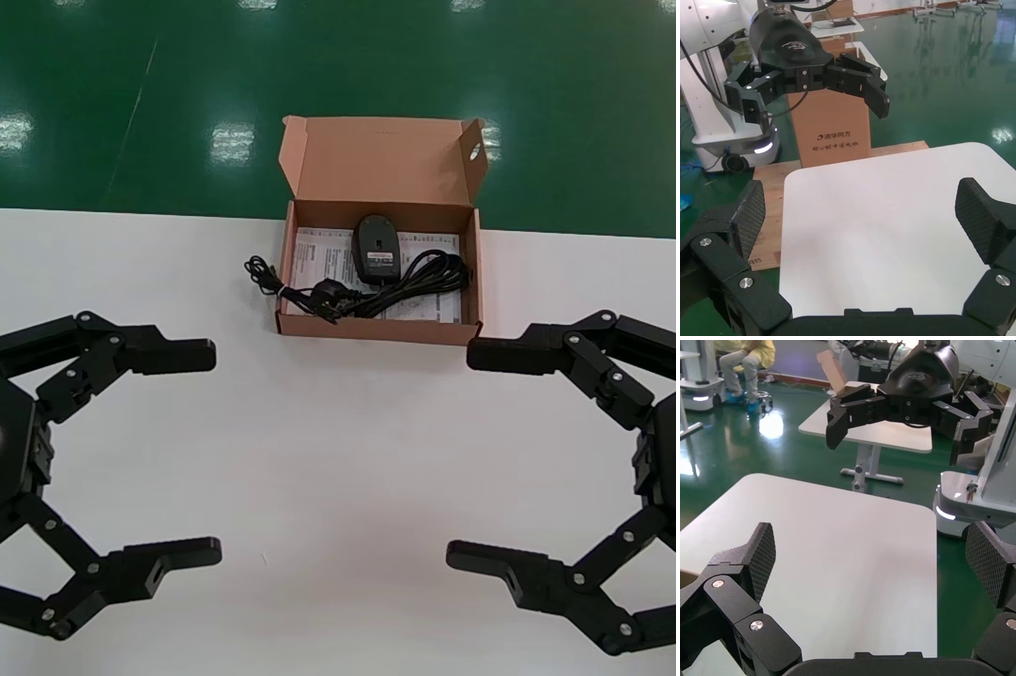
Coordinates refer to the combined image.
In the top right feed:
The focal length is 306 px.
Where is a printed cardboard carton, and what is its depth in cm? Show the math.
Position in the image: (832, 133)
Endpoints: (794, 131), (869, 120)
Size in pixels = √((869 − 794)² + (131 − 120)²) = 76 px
True size ≈ 35.6 cm
Distance = focal length × true size / size in pixels = 306 × 35.6 / 76 = 143.3 cm
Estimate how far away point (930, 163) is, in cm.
79.3
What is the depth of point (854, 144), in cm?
151.2
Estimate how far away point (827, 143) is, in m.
1.494
